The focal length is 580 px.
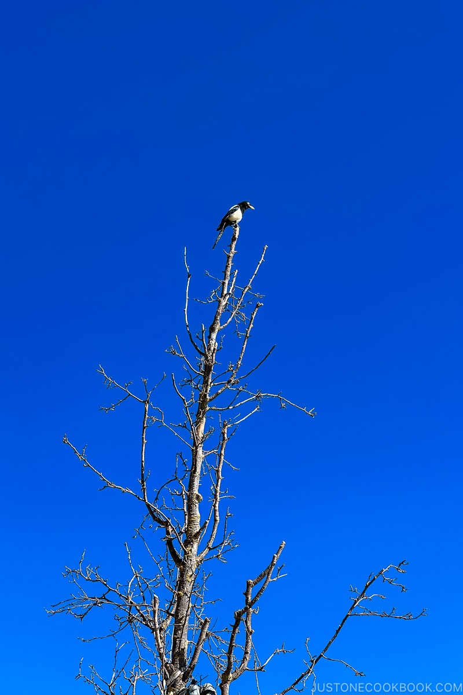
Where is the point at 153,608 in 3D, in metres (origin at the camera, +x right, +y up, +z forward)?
(-0.52, -1.75, 3.87)

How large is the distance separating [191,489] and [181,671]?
1.27 meters

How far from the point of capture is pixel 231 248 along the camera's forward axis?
5539 mm

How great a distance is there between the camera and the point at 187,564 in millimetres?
4258

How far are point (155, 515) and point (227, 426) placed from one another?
2.86ft

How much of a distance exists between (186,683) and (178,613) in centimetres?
49

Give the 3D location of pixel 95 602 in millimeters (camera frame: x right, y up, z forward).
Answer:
(-1018, -1907, 4324)

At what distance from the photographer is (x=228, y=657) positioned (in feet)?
11.1

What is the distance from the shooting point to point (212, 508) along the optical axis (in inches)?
171

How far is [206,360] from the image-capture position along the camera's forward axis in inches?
197

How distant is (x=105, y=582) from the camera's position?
426 centimetres

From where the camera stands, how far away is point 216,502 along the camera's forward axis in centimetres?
434

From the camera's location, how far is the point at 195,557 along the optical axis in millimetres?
4316

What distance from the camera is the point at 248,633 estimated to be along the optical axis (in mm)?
3418

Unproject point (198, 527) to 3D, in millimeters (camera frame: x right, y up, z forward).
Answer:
(-253, -1389, 4457)
